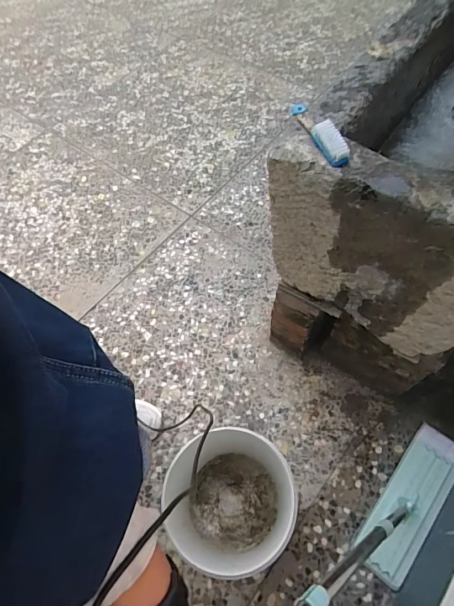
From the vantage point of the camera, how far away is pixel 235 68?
202.8cm

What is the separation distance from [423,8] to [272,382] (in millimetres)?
950

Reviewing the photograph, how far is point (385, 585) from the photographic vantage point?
885 millimetres

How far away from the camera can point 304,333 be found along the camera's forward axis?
101.2 cm

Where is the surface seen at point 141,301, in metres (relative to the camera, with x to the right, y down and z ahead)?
(-0.292, -0.005, 1.314)

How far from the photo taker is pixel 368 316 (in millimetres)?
779

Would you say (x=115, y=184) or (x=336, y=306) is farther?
(x=115, y=184)

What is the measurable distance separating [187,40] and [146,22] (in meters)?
0.289

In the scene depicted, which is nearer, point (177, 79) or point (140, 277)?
point (140, 277)

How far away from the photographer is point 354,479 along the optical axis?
100.4cm

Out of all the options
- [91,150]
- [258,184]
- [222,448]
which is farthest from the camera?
[91,150]

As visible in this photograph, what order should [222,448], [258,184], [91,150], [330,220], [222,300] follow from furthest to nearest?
[91,150], [258,184], [222,300], [222,448], [330,220]

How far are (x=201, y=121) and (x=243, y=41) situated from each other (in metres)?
0.729

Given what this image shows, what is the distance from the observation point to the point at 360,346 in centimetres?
97.0

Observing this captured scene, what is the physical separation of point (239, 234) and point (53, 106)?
1.236m

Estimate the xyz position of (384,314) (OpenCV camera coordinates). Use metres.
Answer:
(0.300, 0.022, 0.738)

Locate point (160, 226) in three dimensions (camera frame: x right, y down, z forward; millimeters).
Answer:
(-252, -290, 1478)

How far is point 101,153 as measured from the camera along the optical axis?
67.32 inches

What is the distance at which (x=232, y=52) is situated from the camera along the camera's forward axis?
211.5 centimetres

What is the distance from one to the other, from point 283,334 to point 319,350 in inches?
5.07

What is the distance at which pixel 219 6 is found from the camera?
93.45 inches

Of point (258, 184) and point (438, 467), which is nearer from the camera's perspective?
point (438, 467)

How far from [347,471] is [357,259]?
24.59 inches
